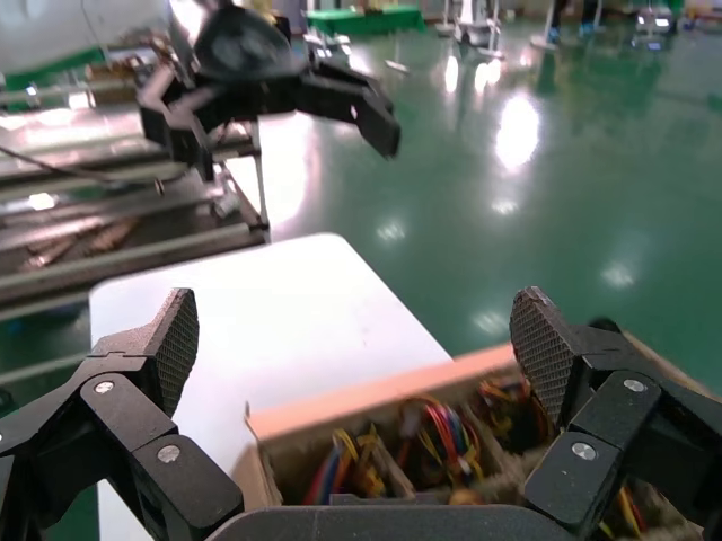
<question>Which is the far one, the surface at (284, 444) or the surface at (10, 387)? Answer in a sentence.</question>
<answer>That's the surface at (10, 387).</answer>
<question>Checking: how far is the surface at (519, 242) from my camera right now? Tell me briefly.</question>
<answer>Close to 2.43 meters.</answer>
<question>distance from camera to the surface at (528, 248)? Tell me briefly.</question>
<answer>Around 2.38 meters.</answer>
<question>Compute the depth of the surface at (535, 247) in camera coordinates. Tell me briefly.</question>
<answer>2.40 meters.</answer>
<question>What is the depth value of the surface at (618, 351)? Answer in a sentence.</question>
<answer>I'd say 0.12 meters.</answer>
<question>what depth is the surface at (53, 448) at
Tell me briefly.</question>
<answer>Looks like 0.09 meters.</answer>
